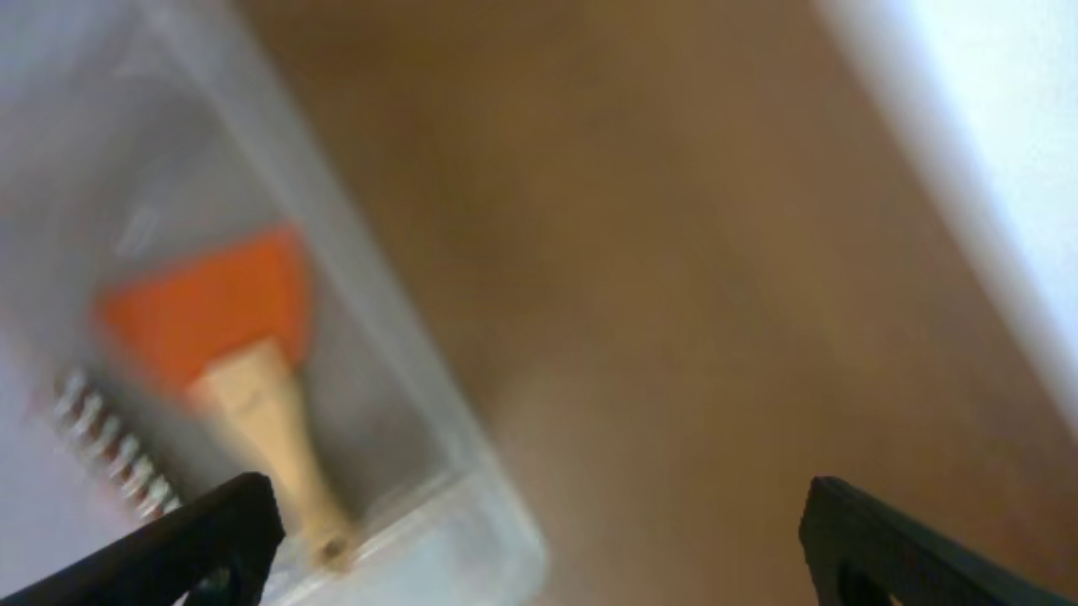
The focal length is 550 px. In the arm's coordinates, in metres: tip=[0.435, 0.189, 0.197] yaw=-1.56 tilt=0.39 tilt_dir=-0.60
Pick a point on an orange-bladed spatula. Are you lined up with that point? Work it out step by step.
Orange-bladed spatula: pixel (208, 320)
Where the gripper would land: (447, 323)
Offset right in the picture ≈ -0.119 m
Offset up in the picture ≈ 0.004 m
Picture right, in the arm's axes = (cos(yaw), sin(yaw)) = (cos(-1.56), sin(-1.56)) = (0.011, -1.000)
Picture up, in the arm's axes = (-sin(yaw), cos(yaw)) = (1.000, 0.011)
Move = offset right · picture right + offset up · picture up = -0.119 · (0.011, -1.000) + 0.004 · (1.000, 0.011) = (0.003, 0.119) m
Goal = tip + move = (0.435, 0.189) + (0.003, 0.119) = (0.438, 0.308) m
Distance to move = √(0.003² + 0.119²) = 0.119 m
Lined up (within 0.02 m)? 0.119 ≥ 0.02, so no
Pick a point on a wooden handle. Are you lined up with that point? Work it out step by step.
Wooden handle: pixel (248, 389)
Where the gripper would land: (447, 323)
Offset right in the picture ≈ -0.101 m
Offset up in the picture ≈ -0.032 m
Picture right, in the arm's axes = (cos(yaw), sin(yaw)) = (cos(-1.56), sin(-1.56)) = (0.011, -1.000)
Picture up, in the arm's axes = (-sin(yaw), cos(yaw)) = (1.000, 0.011)
Move = offset right · picture right + offset up · picture up = -0.101 · (0.011, -1.000) + (-0.032) · (1.000, 0.011) = (-0.033, 0.101) m
Goal = tip + move = (0.435, 0.189) + (-0.033, 0.101) = (0.402, 0.290) m
Distance to move = √((-0.033)² + 0.101²) = 0.106 m
Lined up (within 0.02 m)? 0.106 ≥ 0.02, so no
